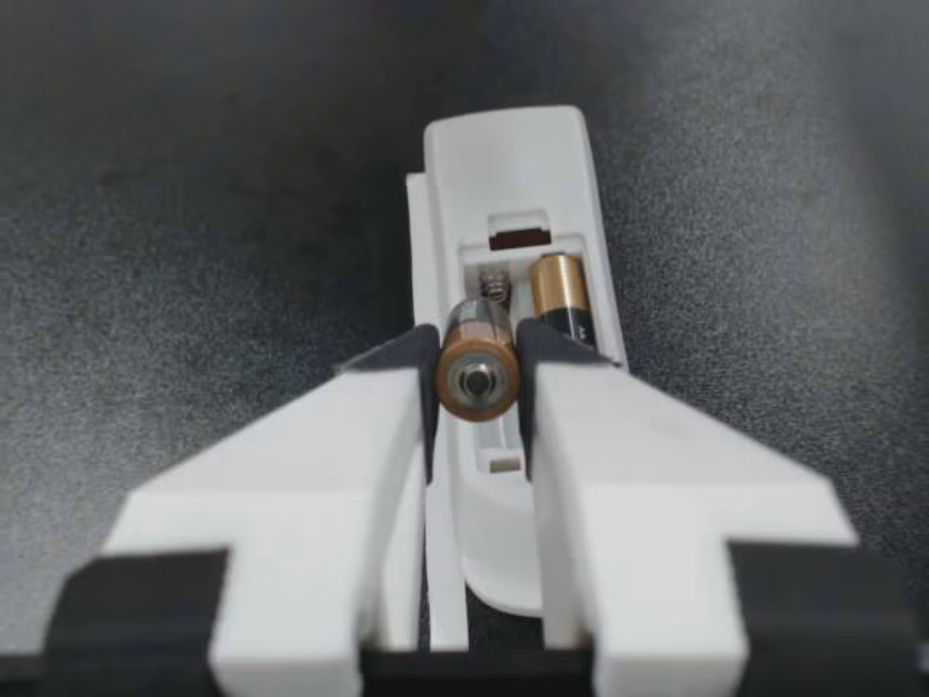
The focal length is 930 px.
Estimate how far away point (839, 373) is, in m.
0.239
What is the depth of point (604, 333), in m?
0.221
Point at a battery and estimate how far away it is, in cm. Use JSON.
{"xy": [559, 289], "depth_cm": 23.1}
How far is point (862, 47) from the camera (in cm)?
29.2
